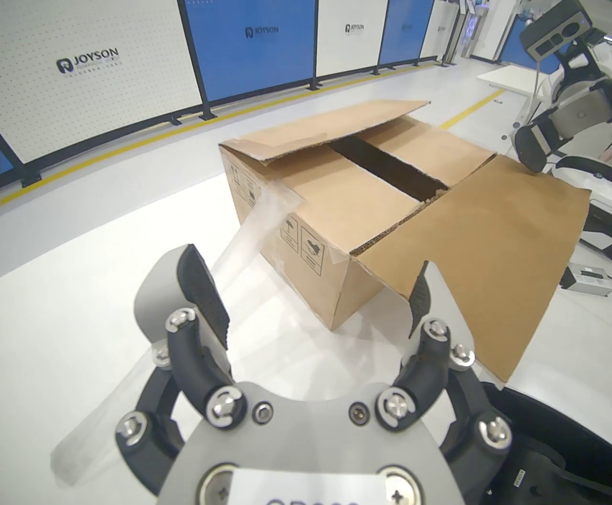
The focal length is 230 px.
[request] Tell me the distance from the viewpoint to the spot at pixel (365, 227). (in m)
[reply] 0.2 m
[request] i need the depth for the spot at pixel (152, 160)
(in m)
[reply] 1.7 m
[request] distance from camera to the spot at pixel (322, 71), in m?
[reply] 2.9 m
[request] I'm wondering how far the spot at pixel (161, 192) is from the spot at pixel (153, 454). (in m)
[reply] 1.8 m
[request] Depth estimate for the spot at pixel (161, 192), please. (in m)
[reply] 1.5 m
[request] distance camera the spot at pixel (291, 2)
(in m)
[reply] 2.1 m
[request] What depth would a depth sensor at the camera report for the spot at pixel (244, 323), in m?
[reply] 0.3 m
[request] If you measured straight from the spot at pixel (365, 227) to the spot at pixel (152, 160) with a ruler, what would you get, in m?
[reply] 2.1 m
